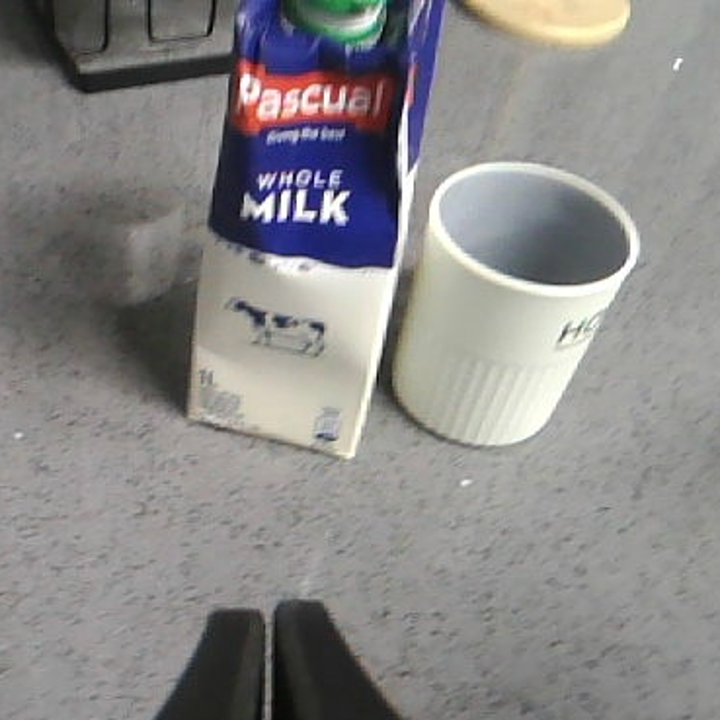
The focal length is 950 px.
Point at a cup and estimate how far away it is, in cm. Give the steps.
Position in the image: (529, 244)
Edge pixels: (483, 443), (549, 168)
Span in the image = sqrt((549 - 483)^2 + (443 - 168)^2) = 283 px
True span: about 11.9 cm
Distance from the camera = focal length * true span / span in the image = 950 * 11.9 / 283 = 39.9 cm
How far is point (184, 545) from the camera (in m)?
0.38
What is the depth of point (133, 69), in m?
0.59
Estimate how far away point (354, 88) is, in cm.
29.6
